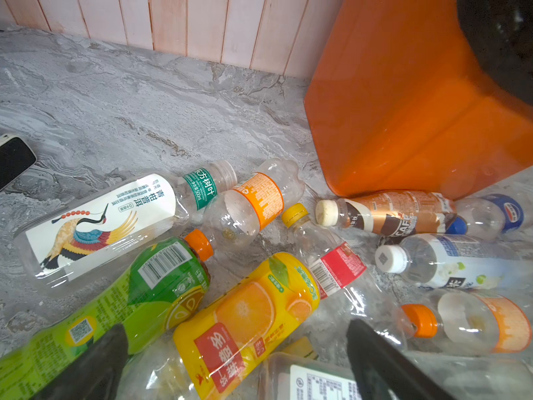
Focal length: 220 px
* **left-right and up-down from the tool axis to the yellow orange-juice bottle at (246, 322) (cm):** right: 0.9, down: 6.8
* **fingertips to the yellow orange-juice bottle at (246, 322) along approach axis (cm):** 5.9
